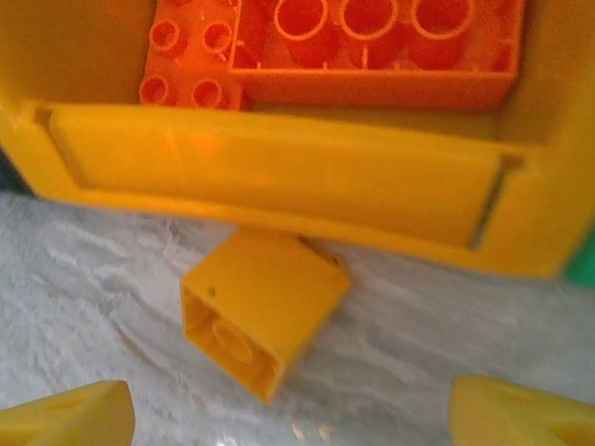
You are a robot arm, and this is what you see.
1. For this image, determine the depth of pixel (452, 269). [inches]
4.4 inches
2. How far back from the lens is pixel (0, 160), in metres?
0.100 metres
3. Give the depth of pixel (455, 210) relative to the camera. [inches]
3.0 inches
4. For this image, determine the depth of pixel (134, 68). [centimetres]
12.1 centimetres
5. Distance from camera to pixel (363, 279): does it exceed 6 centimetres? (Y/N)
Y
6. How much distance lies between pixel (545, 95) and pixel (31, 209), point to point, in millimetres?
158 millimetres
